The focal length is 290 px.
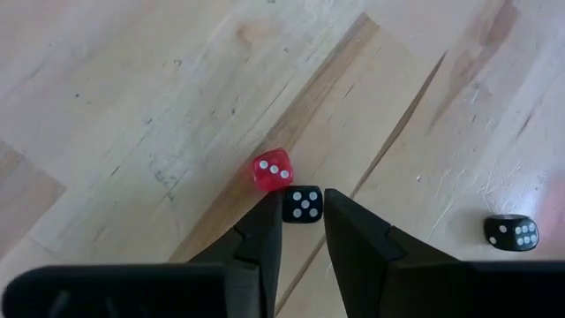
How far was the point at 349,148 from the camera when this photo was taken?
0.405 ft

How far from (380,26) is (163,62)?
0.097 m

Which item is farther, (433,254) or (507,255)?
(507,255)

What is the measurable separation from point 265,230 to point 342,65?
0.086m

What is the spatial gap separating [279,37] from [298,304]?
10.9 centimetres

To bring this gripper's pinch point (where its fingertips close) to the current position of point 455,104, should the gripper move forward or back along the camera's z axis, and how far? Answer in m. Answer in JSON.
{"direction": "forward", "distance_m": 0.028}

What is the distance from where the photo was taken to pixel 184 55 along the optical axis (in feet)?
0.371

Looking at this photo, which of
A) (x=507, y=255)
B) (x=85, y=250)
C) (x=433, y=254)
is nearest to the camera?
(x=433, y=254)

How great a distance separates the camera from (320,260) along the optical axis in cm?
11.6

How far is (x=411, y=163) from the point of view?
129mm

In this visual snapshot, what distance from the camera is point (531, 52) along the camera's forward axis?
15.0 centimetres

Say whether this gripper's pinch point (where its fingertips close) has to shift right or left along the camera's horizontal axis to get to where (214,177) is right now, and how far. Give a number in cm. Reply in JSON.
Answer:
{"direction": "left", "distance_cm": 3.6}

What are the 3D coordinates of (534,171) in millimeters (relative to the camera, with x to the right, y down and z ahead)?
(127, 6, 142)

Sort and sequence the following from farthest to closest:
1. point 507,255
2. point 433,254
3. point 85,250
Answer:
point 507,255
point 85,250
point 433,254

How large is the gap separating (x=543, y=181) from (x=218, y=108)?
0.162 m

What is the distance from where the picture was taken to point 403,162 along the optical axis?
0.128 m

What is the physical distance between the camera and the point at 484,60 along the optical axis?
0.469 ft

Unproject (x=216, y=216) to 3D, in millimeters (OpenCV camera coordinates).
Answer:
(-24, 22, 110)

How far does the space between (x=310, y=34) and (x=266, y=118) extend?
43mm

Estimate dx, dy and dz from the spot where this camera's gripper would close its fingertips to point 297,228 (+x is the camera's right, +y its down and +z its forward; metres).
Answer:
(-0.004, 0.009, 0.006)

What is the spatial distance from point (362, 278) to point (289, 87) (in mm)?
79

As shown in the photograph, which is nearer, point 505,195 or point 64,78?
point 64,78

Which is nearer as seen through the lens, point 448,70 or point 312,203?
point 312,203

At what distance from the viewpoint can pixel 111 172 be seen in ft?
0.340

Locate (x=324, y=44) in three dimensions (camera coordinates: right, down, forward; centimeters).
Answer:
(1.9, -5.0, 12.6)

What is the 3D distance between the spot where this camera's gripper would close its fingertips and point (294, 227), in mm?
12

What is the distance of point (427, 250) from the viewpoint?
0.063 metres
